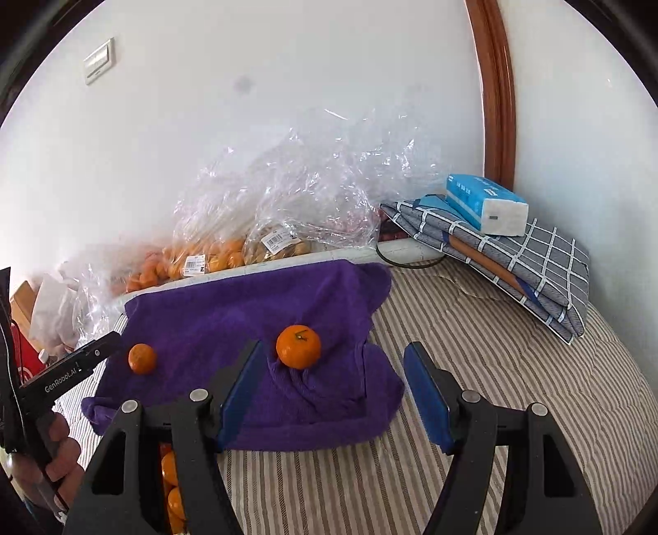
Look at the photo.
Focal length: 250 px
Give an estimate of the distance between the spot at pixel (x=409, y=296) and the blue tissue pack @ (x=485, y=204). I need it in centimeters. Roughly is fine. That's roughly 17 centimeters.
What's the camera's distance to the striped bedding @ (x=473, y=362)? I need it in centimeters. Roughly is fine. 22 centimeters, roughly.
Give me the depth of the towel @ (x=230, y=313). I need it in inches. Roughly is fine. 12 inches.
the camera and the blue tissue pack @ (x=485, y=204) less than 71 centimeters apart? yes
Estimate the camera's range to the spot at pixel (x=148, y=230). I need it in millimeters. Estimated at 420 millimeters.
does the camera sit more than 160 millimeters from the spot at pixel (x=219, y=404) no
